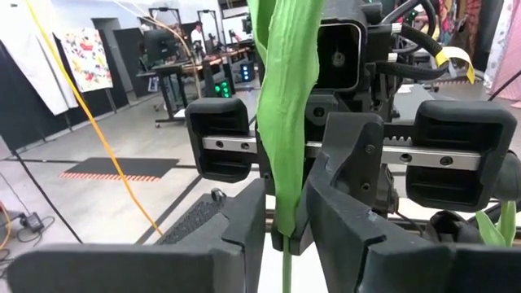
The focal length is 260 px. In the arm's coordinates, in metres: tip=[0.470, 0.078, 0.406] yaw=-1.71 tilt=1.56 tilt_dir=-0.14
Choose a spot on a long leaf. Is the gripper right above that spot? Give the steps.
Long leaf: pixel (491, 235)
Where the gripper would land: (286, 195)
Offset right in the image: about 0.190 m
Offset up in the image: about 0.108 m, after correcting for the viewing angle (in raw pixels, the point is below the landing spot)
Image right, in the arm's axes = (cos(yaw), sin(yaw)) = (cos(-1.71), sin(-1.71)) = (-0.139, -0.990)
Image up, in the arm's axes = (-sin(yaw), cos(yaw)) = (0.990, -0.139)
Move = offset right * image right + offset up * image up = 0.190 * (-0.139, -0.990) + 0.108 * (0.990, -0.139) = (0.081, -0.203) m
New position = tip + move = (0.470, 0.078) + (0.081, -0.203) = (0.551, -0.125) m
Distance to move = sqrt(0.081^2 + (-0.203)^2) = 0.219 m
Lined up (within 0.02 m)? 0.219 >= 0.02, so no
